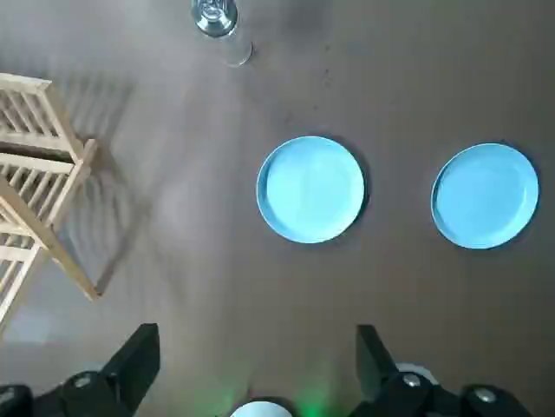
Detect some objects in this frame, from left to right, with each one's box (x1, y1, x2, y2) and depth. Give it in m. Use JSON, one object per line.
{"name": "wooden dish rack", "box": [0, 73, 99, 334], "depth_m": 0.552}
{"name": "clear glass shaker", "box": [192, 0, 253, 66], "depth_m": 0.409}
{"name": "light blue plate", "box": [257, 136, 364, 243], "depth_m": 0.593}
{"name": "light blue plate", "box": [431, 143, 539, 249], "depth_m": 0.588}

